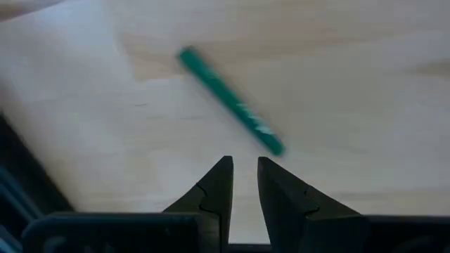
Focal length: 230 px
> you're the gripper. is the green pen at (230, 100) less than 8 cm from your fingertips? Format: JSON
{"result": true}
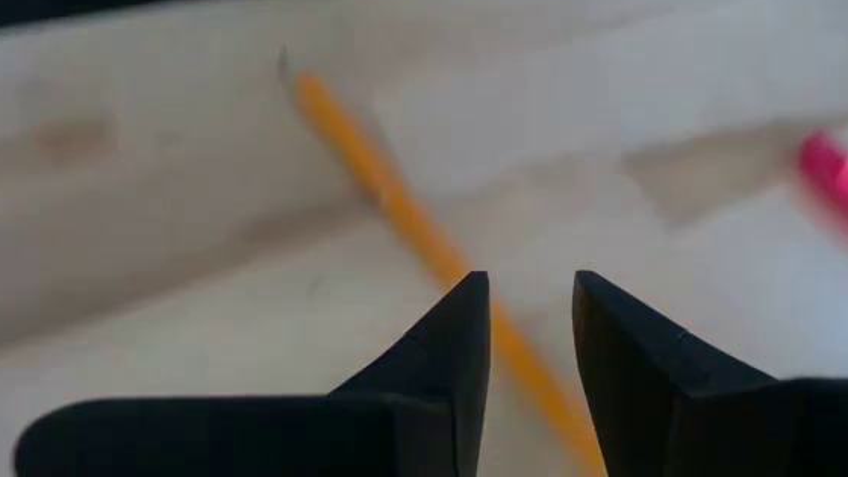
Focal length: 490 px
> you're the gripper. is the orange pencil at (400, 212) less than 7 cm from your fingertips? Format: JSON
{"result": true}
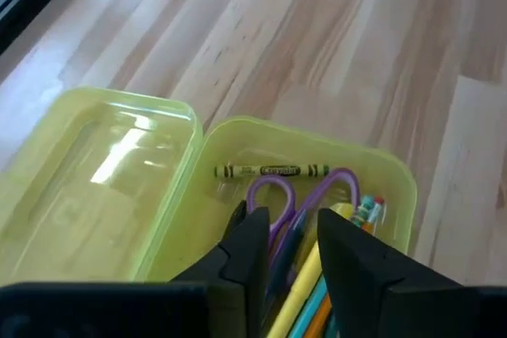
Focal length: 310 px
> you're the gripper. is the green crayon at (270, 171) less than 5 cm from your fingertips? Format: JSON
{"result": false}
